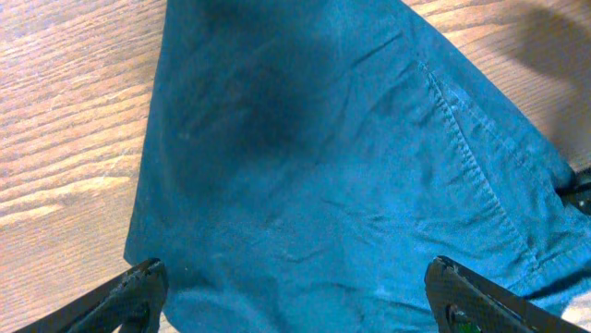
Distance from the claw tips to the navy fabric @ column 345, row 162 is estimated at 16 cm.
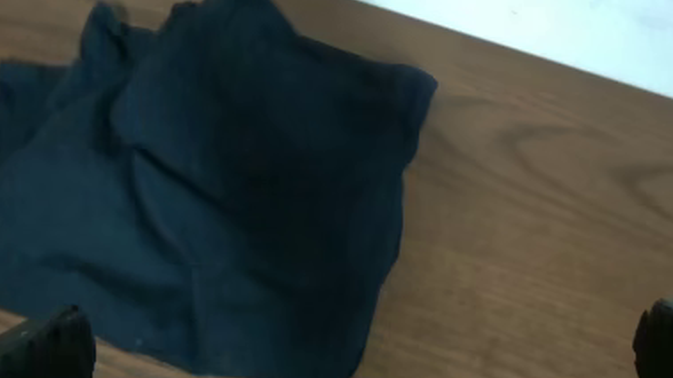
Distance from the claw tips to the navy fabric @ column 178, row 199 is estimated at 31 cm.
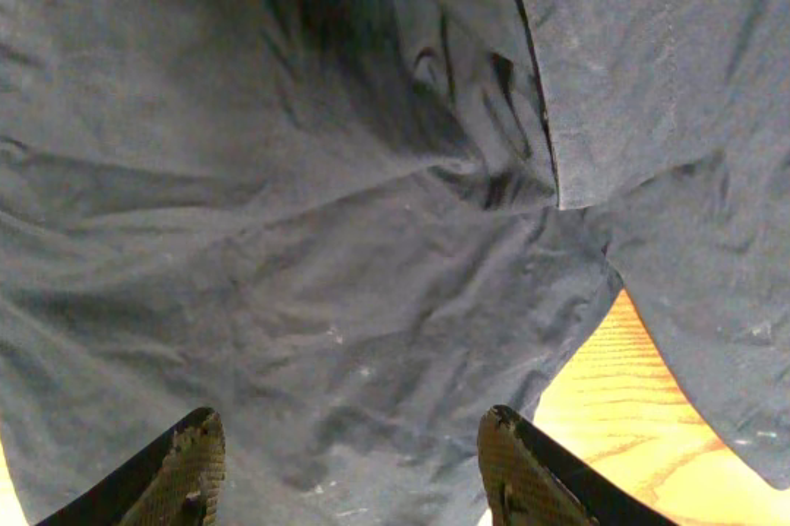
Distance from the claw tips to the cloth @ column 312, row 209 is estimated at 14 cm.
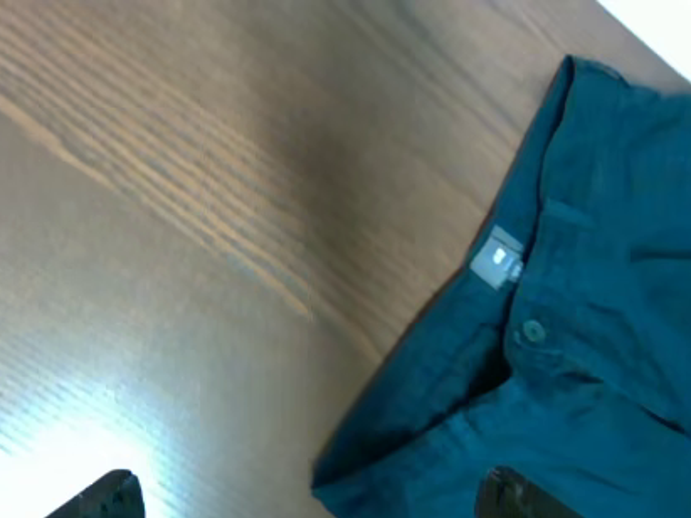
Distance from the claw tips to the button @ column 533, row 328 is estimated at 36 cm.
